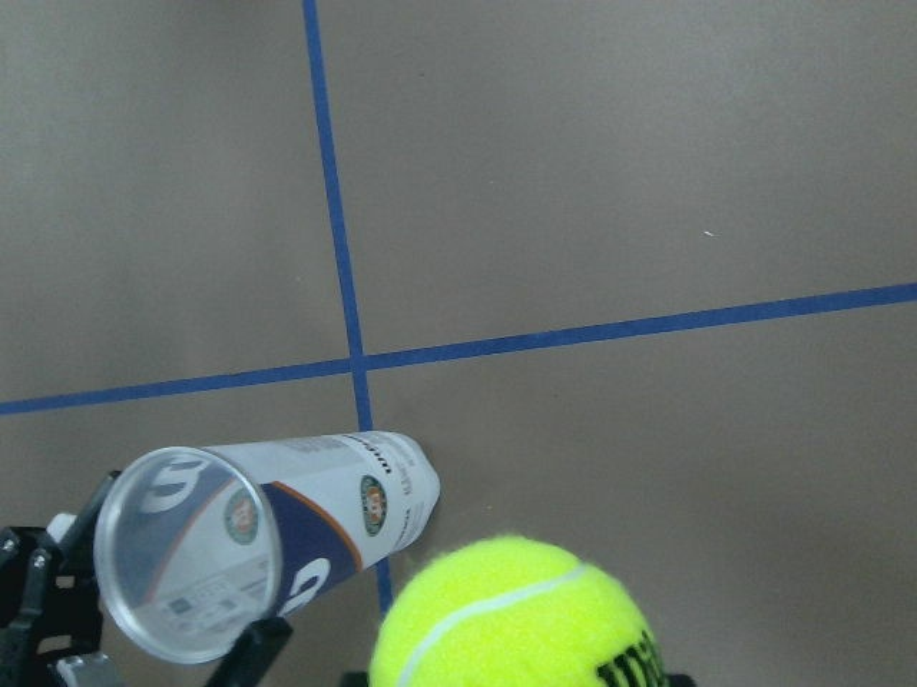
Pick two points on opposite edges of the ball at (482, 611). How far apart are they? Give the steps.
Physical size ≈ 5.3 cm
Edge pixels: (390, 611), (639, 611)
Size in the image = 639 - 390 = 249 px
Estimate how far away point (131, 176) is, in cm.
49.6
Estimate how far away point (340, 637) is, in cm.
45.1
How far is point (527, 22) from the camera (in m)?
0.43
